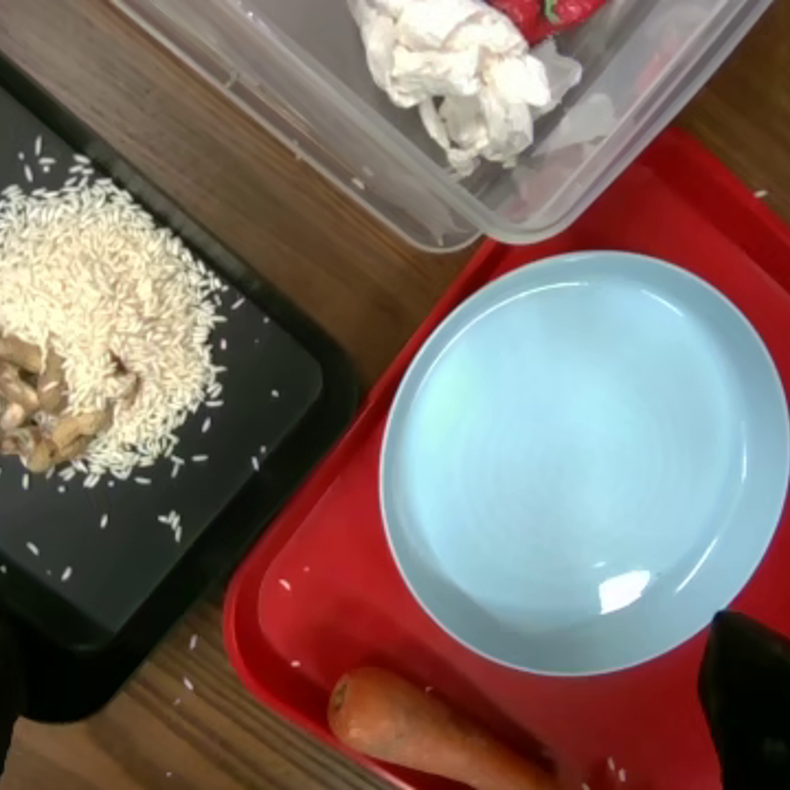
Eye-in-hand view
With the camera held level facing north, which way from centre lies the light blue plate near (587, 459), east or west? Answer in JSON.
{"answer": "east"}
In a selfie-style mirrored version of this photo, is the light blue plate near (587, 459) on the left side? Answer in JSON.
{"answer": "yes"}
